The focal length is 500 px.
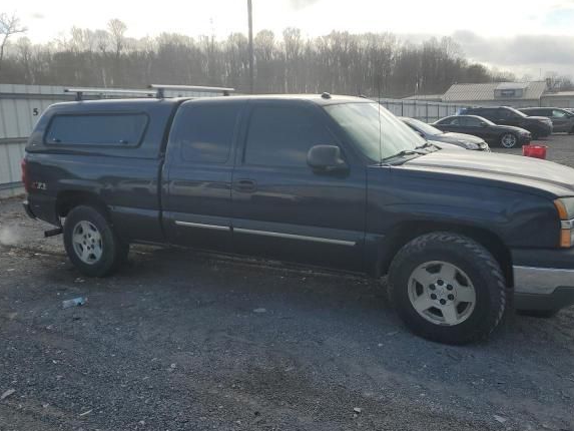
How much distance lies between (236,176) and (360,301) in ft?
5.44

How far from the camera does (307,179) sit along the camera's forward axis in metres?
4.18

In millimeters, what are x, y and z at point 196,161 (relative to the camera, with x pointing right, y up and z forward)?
(-855, 509, 4719)

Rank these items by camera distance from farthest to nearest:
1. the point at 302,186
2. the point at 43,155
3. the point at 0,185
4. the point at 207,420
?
the point at 0,185
the point at 43,155
the point at 302,186
the point at 207,420

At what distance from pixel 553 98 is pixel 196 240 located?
7336 cm

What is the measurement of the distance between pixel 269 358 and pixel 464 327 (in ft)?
4.85

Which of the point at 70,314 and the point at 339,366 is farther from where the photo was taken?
the point at 70,314

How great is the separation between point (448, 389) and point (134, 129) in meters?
3.84

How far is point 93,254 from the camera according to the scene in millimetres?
5562

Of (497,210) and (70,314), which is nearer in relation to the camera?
(497,210)

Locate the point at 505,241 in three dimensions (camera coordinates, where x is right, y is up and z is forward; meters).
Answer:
(1.57, -0.18, 3.54)

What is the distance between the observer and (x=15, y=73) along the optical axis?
49.5m

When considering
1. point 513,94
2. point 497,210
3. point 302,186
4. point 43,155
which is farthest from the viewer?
point 513,94

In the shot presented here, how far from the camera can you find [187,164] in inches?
188

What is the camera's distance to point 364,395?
3.20 metres

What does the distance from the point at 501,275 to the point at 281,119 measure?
2.22 m

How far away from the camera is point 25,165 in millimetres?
5888

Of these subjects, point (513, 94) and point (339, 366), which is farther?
point (513, 94)

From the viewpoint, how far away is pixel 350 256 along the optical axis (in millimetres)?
4148

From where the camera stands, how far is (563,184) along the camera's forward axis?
3740 millimetres

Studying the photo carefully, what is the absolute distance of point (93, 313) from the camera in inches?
183

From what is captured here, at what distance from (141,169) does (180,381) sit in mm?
2385

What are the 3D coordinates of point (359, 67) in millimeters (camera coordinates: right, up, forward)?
(8033, 16452, 54897)
